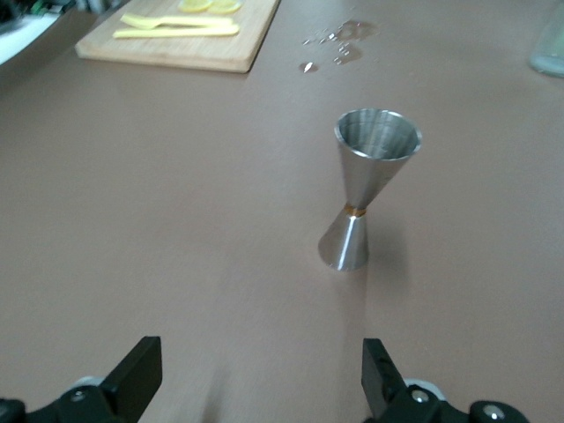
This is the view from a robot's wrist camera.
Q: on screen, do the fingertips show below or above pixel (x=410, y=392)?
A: above
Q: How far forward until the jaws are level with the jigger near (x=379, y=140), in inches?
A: 2.4
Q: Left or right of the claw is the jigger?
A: right
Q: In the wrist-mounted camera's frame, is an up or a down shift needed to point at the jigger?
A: up
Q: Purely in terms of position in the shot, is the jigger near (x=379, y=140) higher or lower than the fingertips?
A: higher
